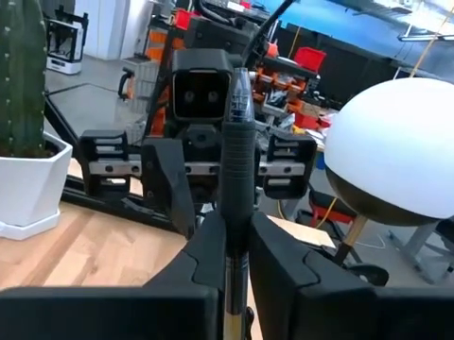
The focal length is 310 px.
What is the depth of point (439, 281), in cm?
243.6
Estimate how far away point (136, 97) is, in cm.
277.8
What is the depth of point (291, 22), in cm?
436.5
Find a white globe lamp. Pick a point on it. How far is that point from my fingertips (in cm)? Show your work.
Where the fingertips would meet: pixel (233, 223), depth ≈ 10.9 cm
White globe lamp: pixel (411, 150), depth ≈ 34.8 cm
Forward = object depth - fingertip depth = 34.8 - 10.9 = 23.9 cm
Right of the fingertips ≈ 22.9 cm
Down from the fingertips ≈ -4.3 cm
Total distance = √(forward² + right² + down²) = √(23.9² + 22.9² + (-4.3)²) = 33.4 cm
